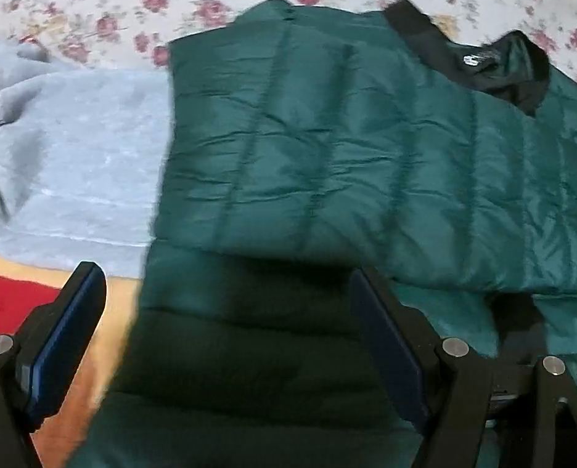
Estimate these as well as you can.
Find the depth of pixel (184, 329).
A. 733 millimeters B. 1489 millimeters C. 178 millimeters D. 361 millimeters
C
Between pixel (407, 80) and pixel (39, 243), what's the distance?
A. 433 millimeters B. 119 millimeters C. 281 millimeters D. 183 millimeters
C
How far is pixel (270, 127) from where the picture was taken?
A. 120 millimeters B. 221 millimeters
B
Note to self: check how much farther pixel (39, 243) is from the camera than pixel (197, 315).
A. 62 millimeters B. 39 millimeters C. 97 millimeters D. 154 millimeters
B
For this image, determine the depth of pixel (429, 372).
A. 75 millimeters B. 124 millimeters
A
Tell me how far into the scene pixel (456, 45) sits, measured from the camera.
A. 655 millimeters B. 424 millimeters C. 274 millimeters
C
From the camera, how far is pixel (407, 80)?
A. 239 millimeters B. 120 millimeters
A
